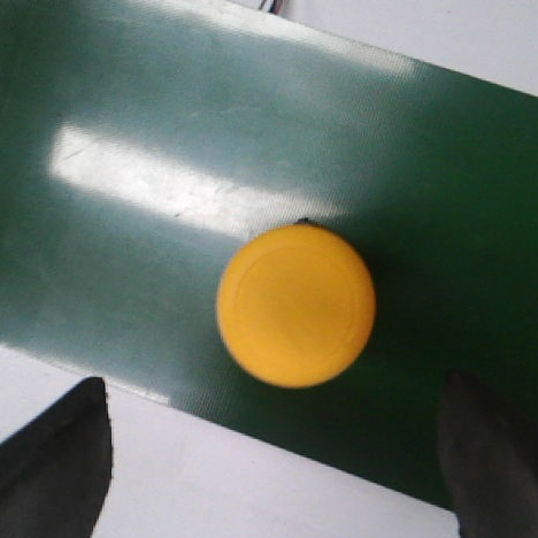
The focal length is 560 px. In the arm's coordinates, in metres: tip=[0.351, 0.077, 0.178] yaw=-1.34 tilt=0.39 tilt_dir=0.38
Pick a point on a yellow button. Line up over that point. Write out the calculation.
Yellow button: pixel (296, 292)
Going straight down, the gripper lands at: (293, 391)
Offset right in the image ≈ 0.001 m
Offset up in the image ≈ 0.025 m
Image right, in the arm's axes = (cos(yaw), sin(yaw)) = (cos(-1.34), sin(-1.34)) = (0.229, -0.973)
Image up, in the arm's axes = (-sin(yaw), cos(yaw)) = (0.973, 0.229)
Move = offset right * image right + offset up * image up = 0.001 * (0.229, -0.973) + 0.025 * (0.973, 0.229) = (0.025, 0.005) m
New position = tip + move = (0.351, 0.077) + (0.025, 0.005) = (0.376, 0.082) m
Distance to move = sqrt(0.025^2 + 0.005^2) = 0.025 m
Already lined up (within 0.02 m)? 0.025 >= 0.02, so no
